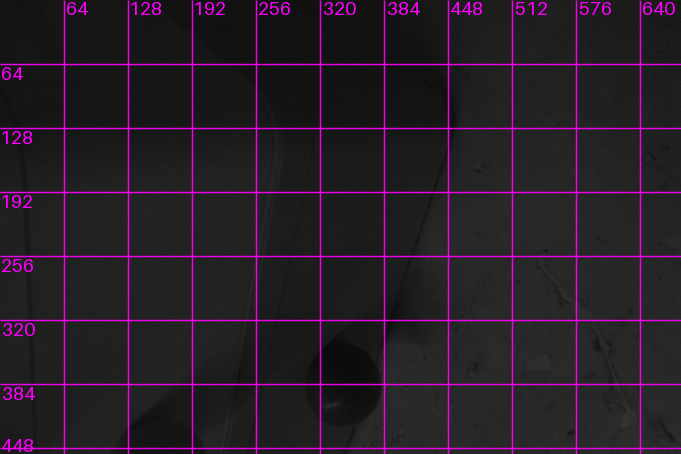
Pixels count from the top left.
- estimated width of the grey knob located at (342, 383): 2.8 centimeters.
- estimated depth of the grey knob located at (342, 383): 21.1 centimeters.
